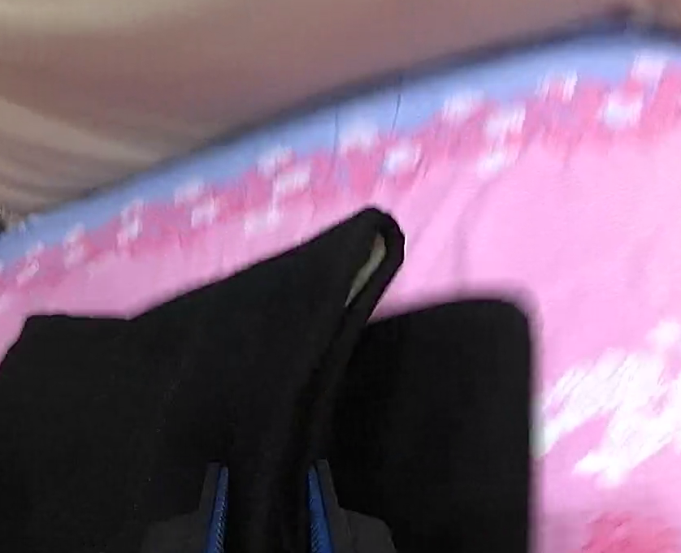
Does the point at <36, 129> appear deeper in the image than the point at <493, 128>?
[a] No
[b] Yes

[b] Yes

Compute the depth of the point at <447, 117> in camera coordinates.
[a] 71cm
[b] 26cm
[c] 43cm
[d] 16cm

[c] 43cm

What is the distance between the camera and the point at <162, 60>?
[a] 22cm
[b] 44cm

[b] 44cm

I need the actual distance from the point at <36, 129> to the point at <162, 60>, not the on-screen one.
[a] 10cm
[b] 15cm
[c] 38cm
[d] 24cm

[d] 24cm

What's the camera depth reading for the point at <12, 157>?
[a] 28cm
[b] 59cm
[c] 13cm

[b] 59cm

